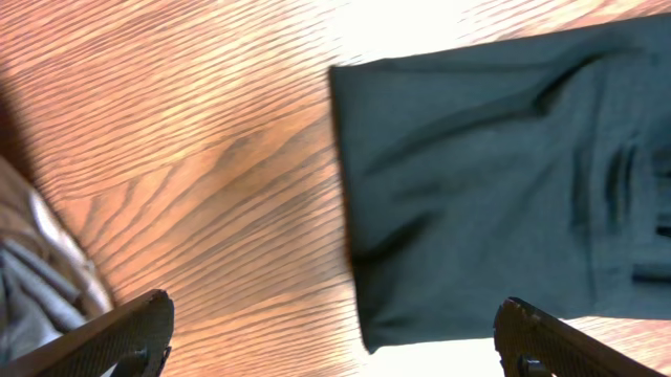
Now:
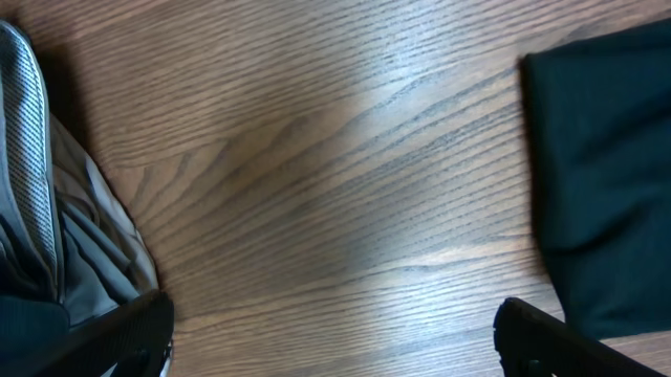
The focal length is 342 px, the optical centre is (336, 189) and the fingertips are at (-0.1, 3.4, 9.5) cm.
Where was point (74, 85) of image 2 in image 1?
[12, 120]
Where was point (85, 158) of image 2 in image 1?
[28, 192]
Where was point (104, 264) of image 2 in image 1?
[49, 298]
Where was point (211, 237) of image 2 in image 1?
[164, 261]
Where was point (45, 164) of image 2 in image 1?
out of view
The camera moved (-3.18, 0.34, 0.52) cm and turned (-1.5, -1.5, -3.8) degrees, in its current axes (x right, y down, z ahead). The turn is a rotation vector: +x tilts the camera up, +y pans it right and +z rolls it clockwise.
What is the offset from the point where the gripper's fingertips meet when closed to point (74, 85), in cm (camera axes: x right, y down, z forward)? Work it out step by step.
Match in image 1: (12, 120)
Lens distortion: small
With the camera's turn undone = (12, 120) rotated by (1.5, 1.5, 3.8) degrees = (32, 92)
Shift in x = 32 - 74 = -42 px
Pixels from centre = 32 - 336 = -304 px
Depth = (focal length × move right - pixels from centre × move ahead) / shift = (342 × (-3.18) - (-304) × 0.52) / (-42) = (-1087.56 - (-158.08)) / (-42) = -929.48 / (-42) = 22.1 cm
Right of the camera ≈ -17.2 cm
Down from the camera ≈ -6.9 cm
Offset = (right, down, depth) - fingertips = (-17.2, -6.9, 22.1) - (-0.1, 3.4, 9.5) = (-17.1, -10.3, 12.6) cm
Would closing now pinch that exact spot? no
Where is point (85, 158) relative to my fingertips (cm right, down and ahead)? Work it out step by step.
Match in image 1: (28, 192)
Lens distortion: small
With the camera's turn undone = (28, 192) rotated by (1.5, 1.5, 3.8) degrees = (44, 163)
Shift in x = 44 - 85 = -41 px
Pixels from centre = 44 - 336 = -292 px
Depth = (focal length × move right - pixels from centre × move ahead) / shift = (342 × (-3.18) - (-292) × 0.52) / (-41) = (-1087.56 - (-151.84)) / (-41) = -935.72 / (-41) = 22.8 cm
Right of the camera ≈ -17.0 cm
Down from the camera ≈ -2.1 cm
Offset = (right, down, depth) - fingertips = (-17.0, -2.1, 22.8) - (-0.1, 3.4, 9.5) = (-16.9, -5.5, 13.3) cm
Would closing now pinch that exact spot? no
